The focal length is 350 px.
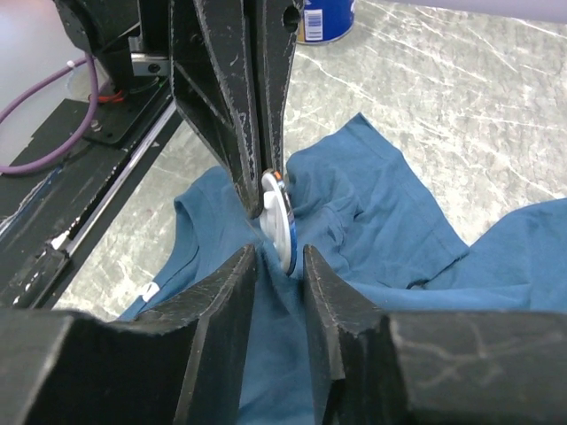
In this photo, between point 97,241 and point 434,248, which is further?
point 97,241

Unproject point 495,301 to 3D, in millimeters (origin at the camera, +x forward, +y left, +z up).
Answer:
(248, -147, -65)

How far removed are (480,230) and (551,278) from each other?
6.2cm

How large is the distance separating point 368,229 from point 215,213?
0.450ft

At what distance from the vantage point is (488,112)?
37.1 centimetres

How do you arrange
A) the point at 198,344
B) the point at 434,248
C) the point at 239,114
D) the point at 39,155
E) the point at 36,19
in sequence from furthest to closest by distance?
1. the point at 36,19
2. the point at 39,155
3. the point at 434,248
4. the point at 239,114
5. the point at 198,344

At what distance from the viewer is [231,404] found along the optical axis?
3.78 inches

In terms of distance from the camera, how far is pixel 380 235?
0.306m

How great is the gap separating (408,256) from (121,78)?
359 mm

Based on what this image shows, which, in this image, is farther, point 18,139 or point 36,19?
point 36,19

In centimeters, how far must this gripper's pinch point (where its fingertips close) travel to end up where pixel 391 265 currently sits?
16.9

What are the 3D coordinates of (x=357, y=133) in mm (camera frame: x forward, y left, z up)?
(363, -70, 81)

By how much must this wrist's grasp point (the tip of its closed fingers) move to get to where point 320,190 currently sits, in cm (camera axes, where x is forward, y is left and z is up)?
(17.5, -3.3, 3.7)

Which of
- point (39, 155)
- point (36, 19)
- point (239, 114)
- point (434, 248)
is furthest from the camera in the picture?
point (36, 19)

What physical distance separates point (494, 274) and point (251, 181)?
228 mm

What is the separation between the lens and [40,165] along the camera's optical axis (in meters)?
0.364

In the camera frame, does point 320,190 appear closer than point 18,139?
Yes

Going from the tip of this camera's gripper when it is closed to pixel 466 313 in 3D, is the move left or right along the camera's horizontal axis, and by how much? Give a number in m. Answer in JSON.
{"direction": "right", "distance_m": 0.023}

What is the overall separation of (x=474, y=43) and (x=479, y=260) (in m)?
0.297

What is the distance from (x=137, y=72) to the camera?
0.175 meters

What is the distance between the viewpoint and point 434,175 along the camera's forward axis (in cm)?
33.5

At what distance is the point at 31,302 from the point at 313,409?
0.260 m

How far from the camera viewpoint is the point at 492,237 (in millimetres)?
293

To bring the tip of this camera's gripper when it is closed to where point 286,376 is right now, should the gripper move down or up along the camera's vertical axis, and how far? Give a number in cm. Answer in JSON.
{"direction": "down", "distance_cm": 9.8}

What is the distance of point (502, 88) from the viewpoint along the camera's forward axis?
38.6 centimetres

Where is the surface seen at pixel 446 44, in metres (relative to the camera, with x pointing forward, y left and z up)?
(0.431, -0.194, 0.207)

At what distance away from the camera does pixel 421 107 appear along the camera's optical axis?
15.00 inches
